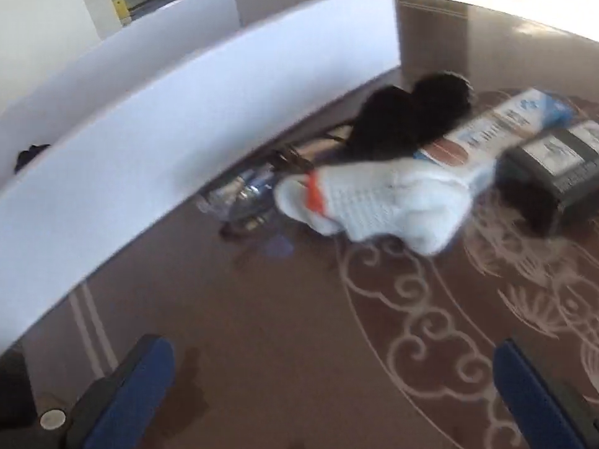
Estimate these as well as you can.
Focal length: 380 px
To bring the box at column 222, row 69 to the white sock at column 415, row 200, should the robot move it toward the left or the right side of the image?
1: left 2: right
2: right
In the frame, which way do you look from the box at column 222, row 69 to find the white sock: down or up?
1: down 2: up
1: down
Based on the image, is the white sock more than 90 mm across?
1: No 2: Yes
1: No
